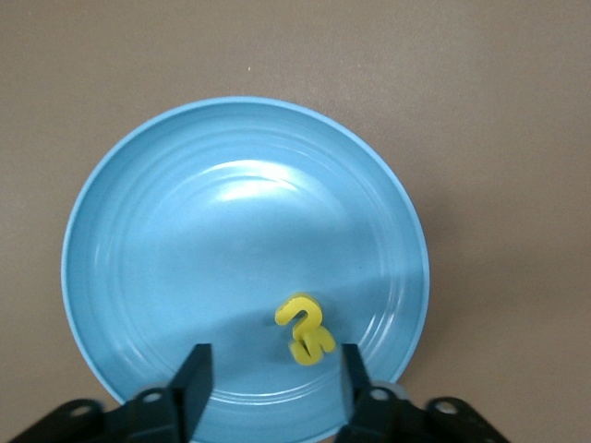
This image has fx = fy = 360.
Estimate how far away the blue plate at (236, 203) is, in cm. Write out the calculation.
True size ~ 19.5 cm
Edge pixels: (62, 269), (428, 269)
Size in the image = 428 - 62 = 366 px
Depth = focal length * true size / size in the image = 360 * 19.5 / 366 = 19.2 cm
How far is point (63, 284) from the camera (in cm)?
19.2
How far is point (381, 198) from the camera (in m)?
0.192
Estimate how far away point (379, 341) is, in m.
0.204
